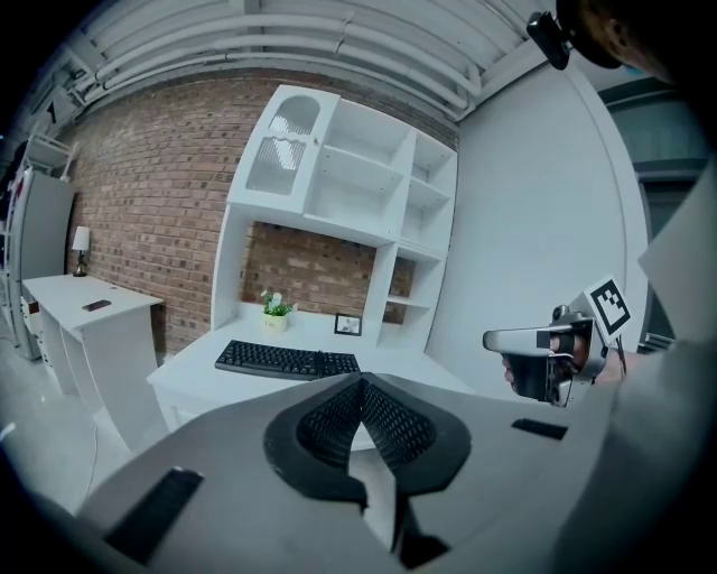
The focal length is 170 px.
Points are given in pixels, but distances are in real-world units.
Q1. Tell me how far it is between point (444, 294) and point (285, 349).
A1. A straight line from point (444, 294) to point (285, 349) would be 108.9 centimetres long.

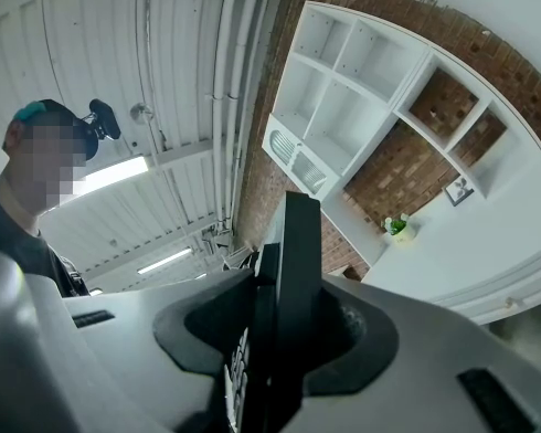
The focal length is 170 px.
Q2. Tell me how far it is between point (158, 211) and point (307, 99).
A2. A straight line from point (158, 211) to point (307, 99) would be 278.5 centimetres long.

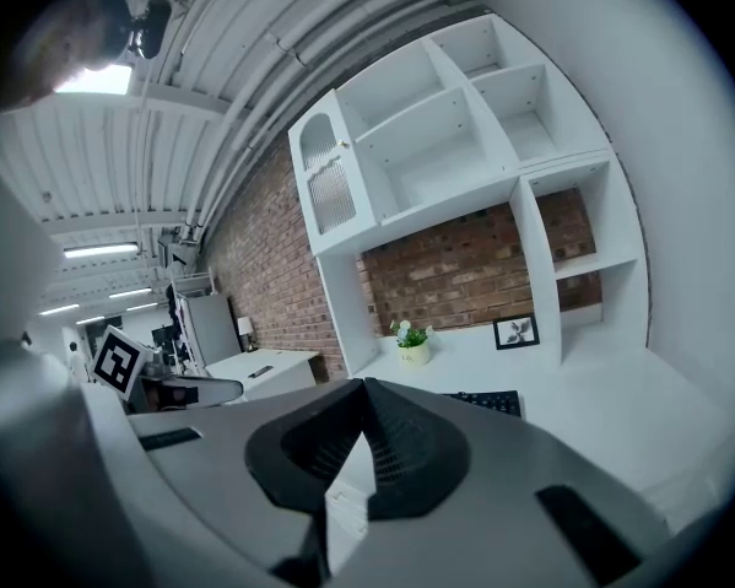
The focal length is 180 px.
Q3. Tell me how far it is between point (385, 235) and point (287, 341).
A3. A straight line from point (385, 235) to point (287, 341) would be 129.4 centimetres long.

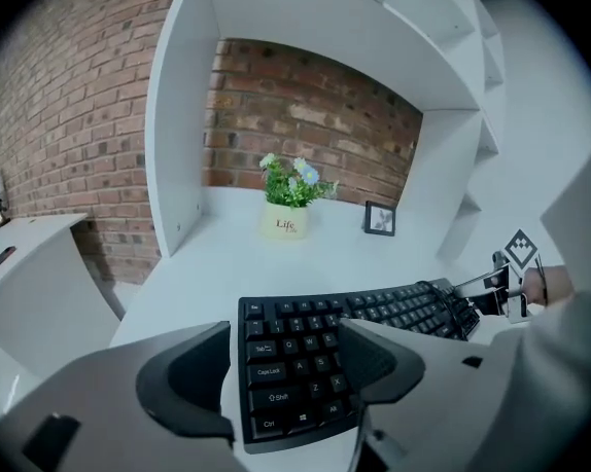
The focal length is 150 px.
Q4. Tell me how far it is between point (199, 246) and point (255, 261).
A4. A straight line from point (199, 246) to point (255, 261) would be 11.9 centimetres long.

